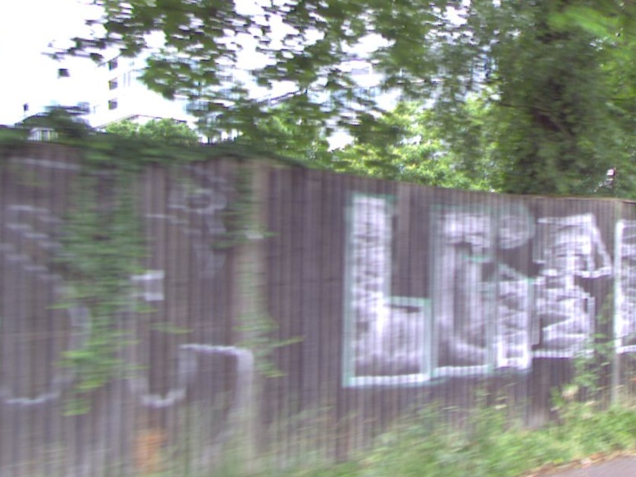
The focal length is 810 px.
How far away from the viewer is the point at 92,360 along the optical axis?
3884mm

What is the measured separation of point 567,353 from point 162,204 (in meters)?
3.94

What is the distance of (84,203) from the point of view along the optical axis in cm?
418

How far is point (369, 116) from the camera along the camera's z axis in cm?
600

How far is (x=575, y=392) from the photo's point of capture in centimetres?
694

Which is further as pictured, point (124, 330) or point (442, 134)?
point (442, 134)

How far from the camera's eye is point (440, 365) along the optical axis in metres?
5.96

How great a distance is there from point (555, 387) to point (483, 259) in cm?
129

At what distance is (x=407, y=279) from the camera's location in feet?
18.9

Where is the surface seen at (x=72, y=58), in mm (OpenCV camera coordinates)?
(-1783, -1255, 6051)

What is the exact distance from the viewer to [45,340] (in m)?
4.18

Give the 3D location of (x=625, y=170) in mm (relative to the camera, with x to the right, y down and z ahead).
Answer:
(2943, -626, 7710)

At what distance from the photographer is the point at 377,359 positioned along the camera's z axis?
5504mm

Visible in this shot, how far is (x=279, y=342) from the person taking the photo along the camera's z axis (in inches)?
177

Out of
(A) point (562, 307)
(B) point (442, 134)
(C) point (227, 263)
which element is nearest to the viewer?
(C) point (227, 263)

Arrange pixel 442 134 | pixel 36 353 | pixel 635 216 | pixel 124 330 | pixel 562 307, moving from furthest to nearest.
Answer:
1. pixel 442 134
2. pixel 635 216
3. pixel 562 307
4. pixel 124 330
5. pixel 36 353

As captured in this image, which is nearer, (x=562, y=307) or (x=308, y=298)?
(x=308, y=298)

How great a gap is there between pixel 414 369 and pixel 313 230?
4.30 ft

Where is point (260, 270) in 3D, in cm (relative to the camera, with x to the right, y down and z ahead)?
(-35, 19, 504)

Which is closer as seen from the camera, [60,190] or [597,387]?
[60,190]

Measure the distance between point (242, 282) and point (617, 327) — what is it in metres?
4.16

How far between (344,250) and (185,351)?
4.26 feet

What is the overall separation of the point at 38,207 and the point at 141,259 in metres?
0.64
